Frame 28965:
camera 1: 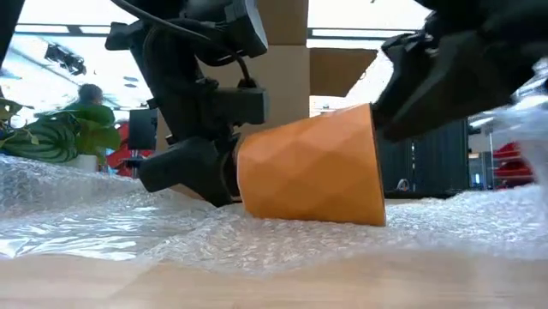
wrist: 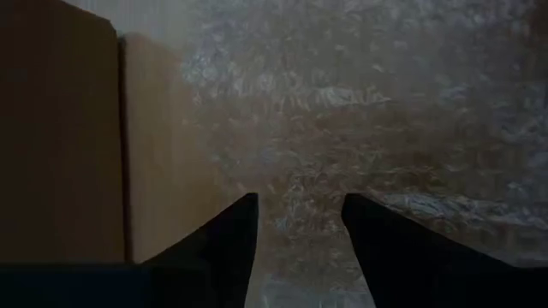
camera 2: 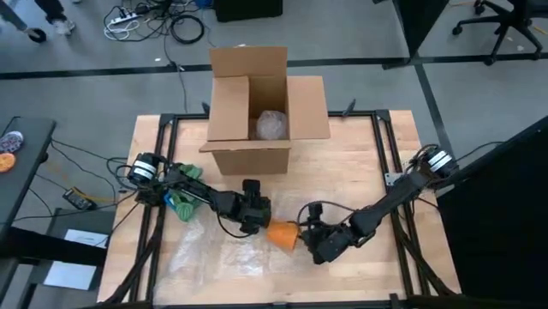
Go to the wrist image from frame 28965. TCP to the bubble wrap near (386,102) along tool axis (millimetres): 6
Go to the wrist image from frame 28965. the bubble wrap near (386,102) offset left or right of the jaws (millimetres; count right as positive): 30
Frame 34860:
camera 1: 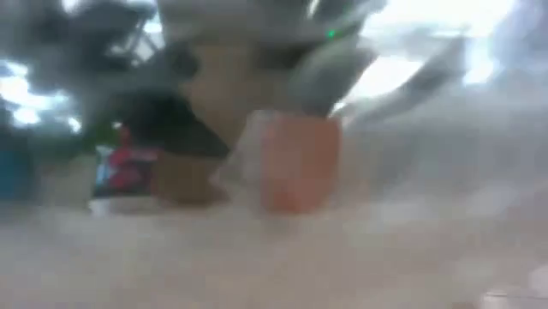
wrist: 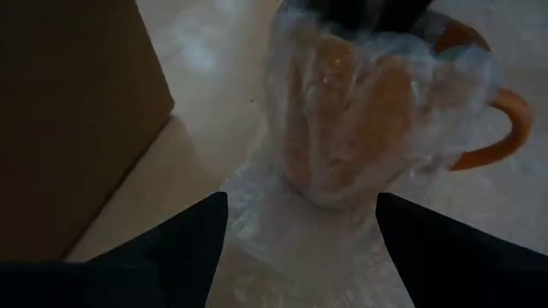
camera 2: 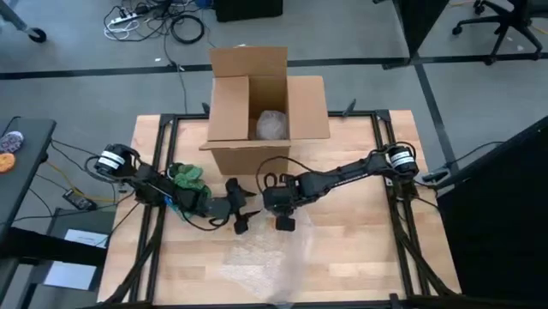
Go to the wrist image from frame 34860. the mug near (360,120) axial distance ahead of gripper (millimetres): 10
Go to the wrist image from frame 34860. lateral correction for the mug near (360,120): right
